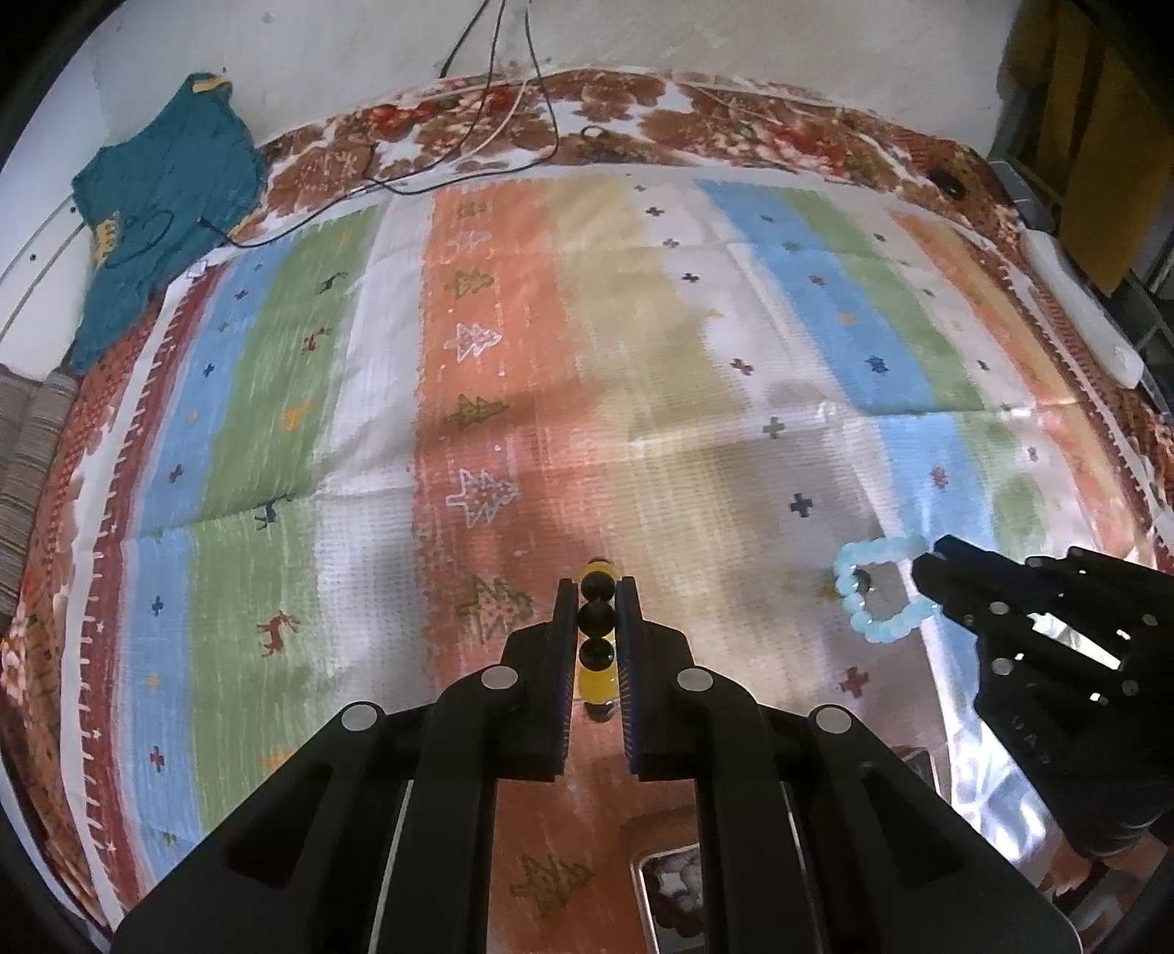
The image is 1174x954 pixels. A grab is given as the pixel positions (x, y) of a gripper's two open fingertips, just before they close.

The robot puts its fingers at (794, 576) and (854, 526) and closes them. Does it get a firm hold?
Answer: No

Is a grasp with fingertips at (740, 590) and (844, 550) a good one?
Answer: No

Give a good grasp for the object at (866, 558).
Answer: [[881, 580], [903, 669]]

